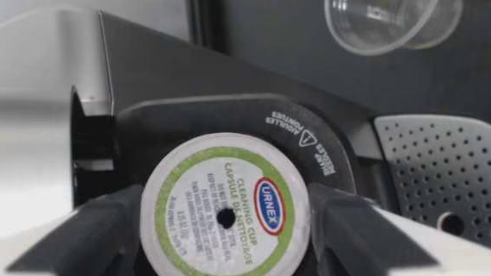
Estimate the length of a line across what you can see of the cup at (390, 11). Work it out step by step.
Physical size ≈ 10.2 cm
Endpoints: (325, 11), (461, 11)
Apparent size = 461 − 325 = 136 px
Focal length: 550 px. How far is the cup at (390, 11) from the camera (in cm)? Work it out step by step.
Distance = focal length × physical size ÷ apparent size = 550 × 10.2 ÷ 136 = 41.2 cm
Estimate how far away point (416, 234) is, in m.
0.083
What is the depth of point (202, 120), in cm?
20.7
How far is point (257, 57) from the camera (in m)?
0.570
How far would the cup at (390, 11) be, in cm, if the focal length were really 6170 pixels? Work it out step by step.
Distance = focal length × physical size ÷ apparent size = 6170 × 10.2 ÷ 136 = 462.7 cm
